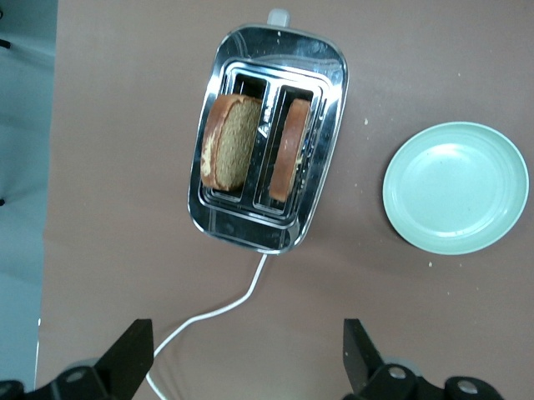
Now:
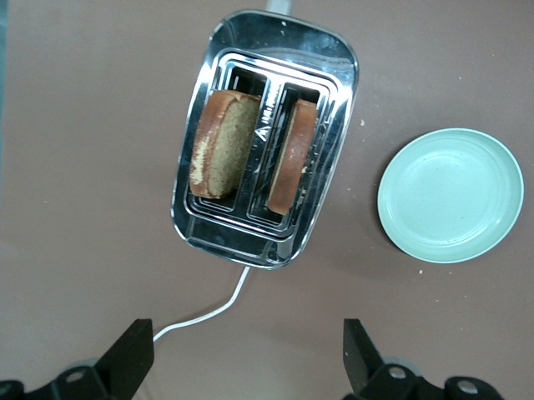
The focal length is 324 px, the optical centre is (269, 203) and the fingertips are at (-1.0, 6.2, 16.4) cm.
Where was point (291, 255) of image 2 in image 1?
[294, 241]
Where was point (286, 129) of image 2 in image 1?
[283, 125]
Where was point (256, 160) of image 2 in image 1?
[259, 155]
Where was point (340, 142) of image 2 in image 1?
[334, 135]
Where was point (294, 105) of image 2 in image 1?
[290, 104]
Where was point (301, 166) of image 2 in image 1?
[294, 155]
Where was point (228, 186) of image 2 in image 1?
[237, 180]
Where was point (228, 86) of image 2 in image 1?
[233, 90]
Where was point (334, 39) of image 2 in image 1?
[323, 44]
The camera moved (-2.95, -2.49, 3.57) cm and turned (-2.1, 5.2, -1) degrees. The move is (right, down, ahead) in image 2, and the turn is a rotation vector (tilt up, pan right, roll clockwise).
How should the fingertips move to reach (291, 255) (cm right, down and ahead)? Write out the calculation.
In image 1: (294, 241)
Lens distortion: small
Corrected for the turn = (294, 241) rotated by (2.1, -5.2, 1) degrees = (264, 229)
Shift in x = 264 - 291 = -27 px
Pixels from centre = 264 - 269 = -5 px
Depth = (focal length * move right - pixels from centre * move ahead) / shift = (324 * (-2.95) - (-5) * 3.57) / (-27) = (-955.8 - (-17.85)) / (-27) = -937.95 / (-27) = 34.7 cm
Right of the camera = (x - centre x) * depth / focal length = (291 - 269) * 34.7 / 324 = 2.4 cm
Down from the camera = (y - centre y) * depth / focal length = (255 - 203) * 34.7 / 324 = 5.6 cm
Offset = (right, down, depth) - fingertips = (2.4, 5.6, 34.7) - (-1.0, 6.2, 16.4) = (3.4, -0.6, 18.3) cm
Between the fingers? no
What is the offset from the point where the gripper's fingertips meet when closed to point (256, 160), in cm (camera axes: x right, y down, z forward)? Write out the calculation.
In image 1: (259, 155)
Lens distortion: small
Corrected for the turn = (259, 155) rotated by (2.1, -5.2, 1) degrees = (230, 142)
Shift in x = 230 - 256 = -26 px
Pixels from centre = 230 - 269 = -39 px
Depth = (focal length * move right - pixels from centre * move ahead) / shift = (324 * (-2.95) - (-39) * 3.57) / (-26) = (-955.8 - (-139.23)) / (-26) = -816.57 / (-26) = 31.4 cm
Right of the camera = (x - centre x) * depth / focal length = (256 - 269) * 31.4 / 324 = -1.3 cm
Down from the camera = (y - centre y) * depth / focal length = (160 - 203) * 31.4 / 324 = -4.2 cm
Offset = (right, down, depth) - fingertips = (-1.3, -4.2, 31.4) - (-1.0, 6.2, 16.4) = (-0.3, -10.4, 15.0) cm
Between the fingers? no
